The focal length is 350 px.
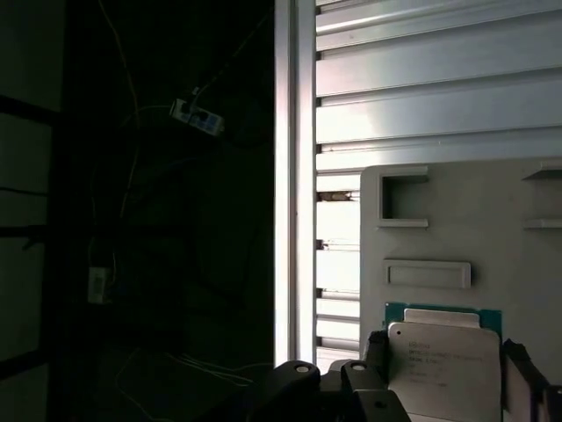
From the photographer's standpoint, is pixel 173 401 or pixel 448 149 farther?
pixel 173 401

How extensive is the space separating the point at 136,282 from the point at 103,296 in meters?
0.183

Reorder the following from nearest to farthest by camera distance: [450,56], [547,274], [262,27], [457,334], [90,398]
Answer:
[457,334], [547,274], [450,56], [262,27], [90,398]

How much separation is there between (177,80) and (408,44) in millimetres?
1237

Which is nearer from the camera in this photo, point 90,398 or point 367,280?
point 367,280

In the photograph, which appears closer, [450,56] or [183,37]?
[450,56]

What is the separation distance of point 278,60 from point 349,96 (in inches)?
2.68

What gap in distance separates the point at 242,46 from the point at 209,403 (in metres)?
1.277

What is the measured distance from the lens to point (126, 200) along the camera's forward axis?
4.556ft

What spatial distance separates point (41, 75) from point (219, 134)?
808 millimetres

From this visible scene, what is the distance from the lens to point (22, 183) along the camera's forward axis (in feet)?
4.322

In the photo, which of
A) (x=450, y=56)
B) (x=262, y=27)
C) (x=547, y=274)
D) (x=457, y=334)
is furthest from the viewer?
(x=262, y=27)

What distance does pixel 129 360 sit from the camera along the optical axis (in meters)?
1.362

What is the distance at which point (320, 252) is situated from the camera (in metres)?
0.275

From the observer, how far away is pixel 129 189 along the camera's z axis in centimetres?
138.4

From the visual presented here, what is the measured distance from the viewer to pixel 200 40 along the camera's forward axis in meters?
1.297

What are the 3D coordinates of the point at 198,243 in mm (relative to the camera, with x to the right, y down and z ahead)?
(-296, 92, 1267)

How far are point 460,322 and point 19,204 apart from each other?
1605 millimetres

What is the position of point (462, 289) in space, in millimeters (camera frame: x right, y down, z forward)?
(124, 49, 234)

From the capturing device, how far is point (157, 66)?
1363mm

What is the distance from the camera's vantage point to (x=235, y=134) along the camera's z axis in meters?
1.230

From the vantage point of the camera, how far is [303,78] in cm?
28.3

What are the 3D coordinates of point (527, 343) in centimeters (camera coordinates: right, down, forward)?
(15.9, 8.1, 22.1)
